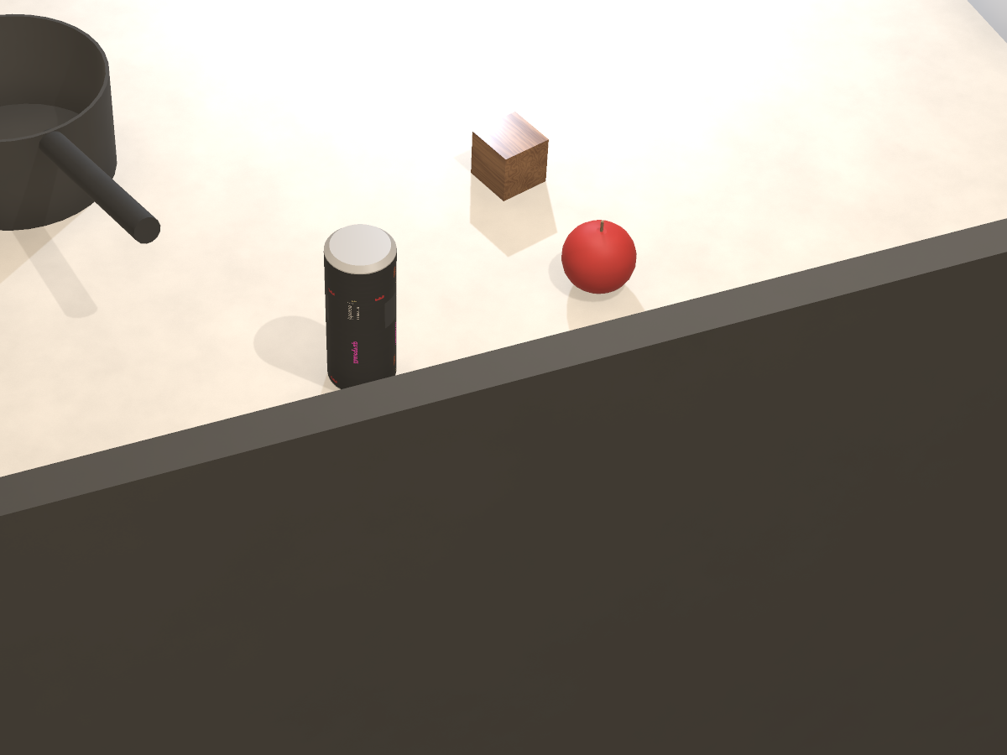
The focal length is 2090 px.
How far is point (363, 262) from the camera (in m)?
1.502
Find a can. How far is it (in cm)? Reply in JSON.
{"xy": [360, 304], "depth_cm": 152.2}
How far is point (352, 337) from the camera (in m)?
1.547
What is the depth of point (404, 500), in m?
0.902
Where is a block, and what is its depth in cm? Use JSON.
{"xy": [509, 156], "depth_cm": 173.0}
